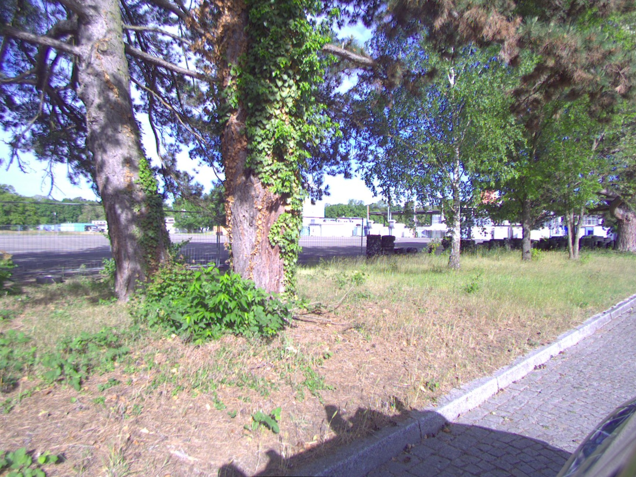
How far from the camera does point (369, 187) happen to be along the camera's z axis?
13.5m

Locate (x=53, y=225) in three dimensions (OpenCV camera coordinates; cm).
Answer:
(-720, -32, 1027)

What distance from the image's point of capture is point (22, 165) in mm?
9249

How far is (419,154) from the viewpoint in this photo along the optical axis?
1524 centimetres

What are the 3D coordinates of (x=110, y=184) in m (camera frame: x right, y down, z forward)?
(-3.00, -0.75, 5.50)

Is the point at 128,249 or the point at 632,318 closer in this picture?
the point at 128,249

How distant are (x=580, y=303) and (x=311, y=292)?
482 cm

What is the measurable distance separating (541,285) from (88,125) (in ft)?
28.9

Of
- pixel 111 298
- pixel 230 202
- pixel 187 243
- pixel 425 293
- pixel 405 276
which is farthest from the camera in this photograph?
pixel 187 243

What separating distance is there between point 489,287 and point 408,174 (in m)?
6.97

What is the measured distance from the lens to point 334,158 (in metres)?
11.8

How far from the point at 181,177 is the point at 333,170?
4.69 meters

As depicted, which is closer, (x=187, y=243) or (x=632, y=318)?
(x=632, y=318)

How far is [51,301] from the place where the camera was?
6.08m

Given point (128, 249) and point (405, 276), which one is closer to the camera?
point (128, 249)

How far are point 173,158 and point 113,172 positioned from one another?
17.8 feet

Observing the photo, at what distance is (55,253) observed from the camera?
20.0 metres

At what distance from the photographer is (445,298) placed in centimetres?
707

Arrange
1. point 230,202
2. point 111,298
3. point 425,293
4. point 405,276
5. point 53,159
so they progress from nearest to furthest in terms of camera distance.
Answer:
point 230,202, point 111,298, point 425,293, point 405,276, point 53,159

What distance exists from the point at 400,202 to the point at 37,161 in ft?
38.2

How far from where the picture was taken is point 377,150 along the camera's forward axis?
13577mm

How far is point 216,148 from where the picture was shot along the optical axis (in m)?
5.07

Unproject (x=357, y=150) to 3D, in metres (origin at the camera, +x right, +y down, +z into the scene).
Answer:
(1.10, -2.38, 11.20)
